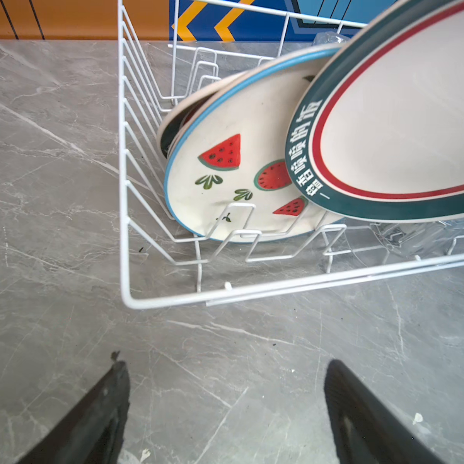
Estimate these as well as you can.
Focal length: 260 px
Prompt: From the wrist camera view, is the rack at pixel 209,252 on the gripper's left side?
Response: yep

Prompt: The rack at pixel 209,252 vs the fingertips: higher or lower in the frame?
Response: higher

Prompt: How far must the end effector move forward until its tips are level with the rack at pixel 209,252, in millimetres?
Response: around 180 mm

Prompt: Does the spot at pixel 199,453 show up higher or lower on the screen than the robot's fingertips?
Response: lower

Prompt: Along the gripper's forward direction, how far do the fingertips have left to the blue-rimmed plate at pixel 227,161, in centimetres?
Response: around 13.1 cm

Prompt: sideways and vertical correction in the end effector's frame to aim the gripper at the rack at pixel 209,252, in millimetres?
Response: left 19 mm; down 61 mm

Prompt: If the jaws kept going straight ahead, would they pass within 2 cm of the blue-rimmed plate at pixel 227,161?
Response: nope

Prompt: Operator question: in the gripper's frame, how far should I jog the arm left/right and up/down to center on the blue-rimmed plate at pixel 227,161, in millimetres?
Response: right 1 mm; up 42 mm

